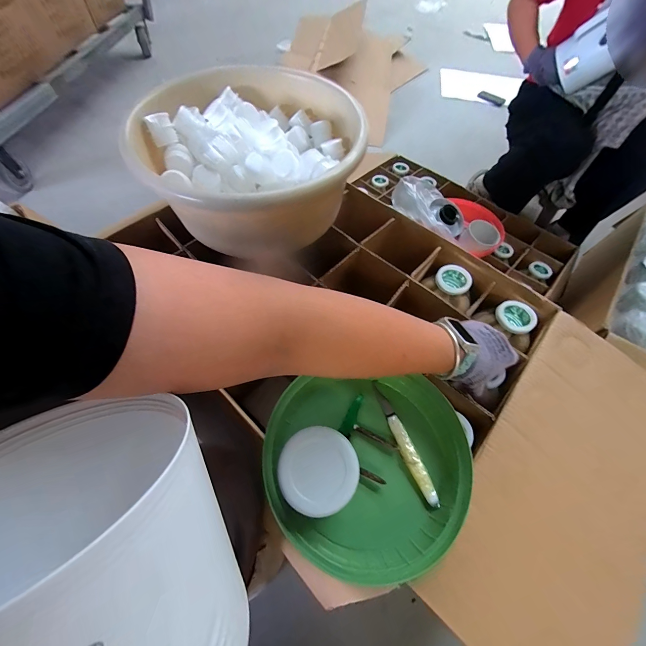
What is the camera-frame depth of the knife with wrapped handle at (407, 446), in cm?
37.3
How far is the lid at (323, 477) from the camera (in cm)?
30.1
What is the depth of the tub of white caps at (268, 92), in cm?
49.8
